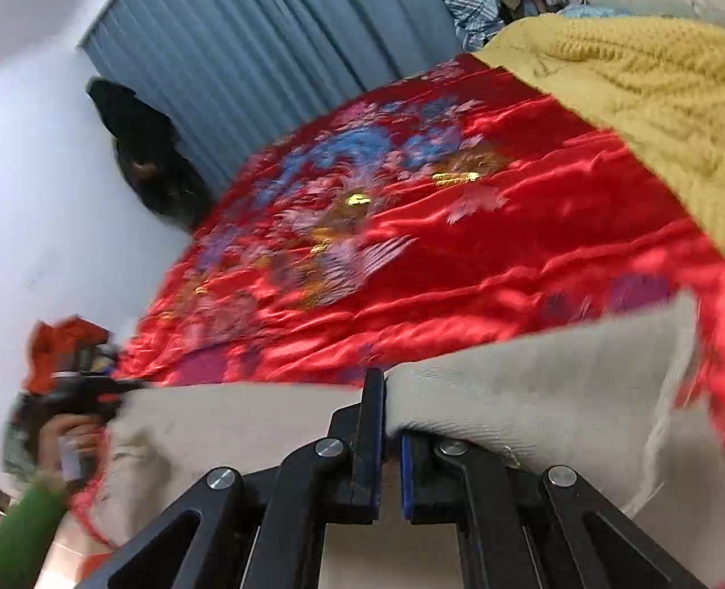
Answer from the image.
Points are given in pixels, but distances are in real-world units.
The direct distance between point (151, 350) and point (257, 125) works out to 1.96 metres.
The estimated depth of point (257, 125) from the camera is 2.19 metres.
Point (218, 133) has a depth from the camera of 2.24 metres.
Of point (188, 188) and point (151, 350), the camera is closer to point (151, 350).
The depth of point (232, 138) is 2.27 metres.
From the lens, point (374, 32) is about 1.67 metres away.
